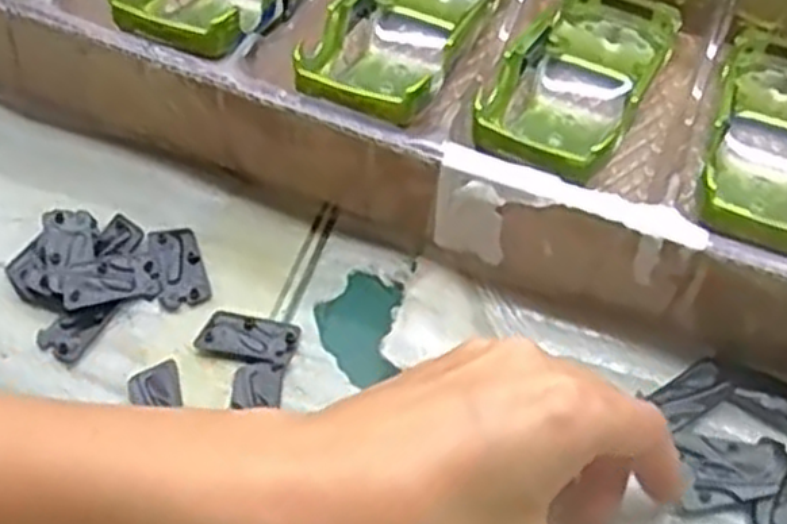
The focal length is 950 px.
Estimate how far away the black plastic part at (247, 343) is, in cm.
33.9
